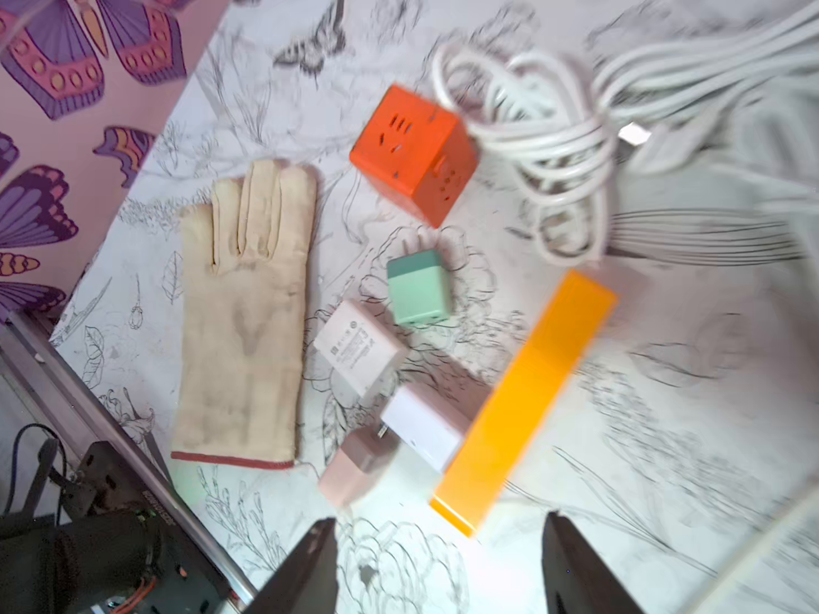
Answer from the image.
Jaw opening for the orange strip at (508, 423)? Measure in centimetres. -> Approximately 3.0 centimetres.
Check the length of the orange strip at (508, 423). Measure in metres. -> Approximately 0.152 metres.
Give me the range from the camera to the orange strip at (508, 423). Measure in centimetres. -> Approximately 21.4 centimetres.
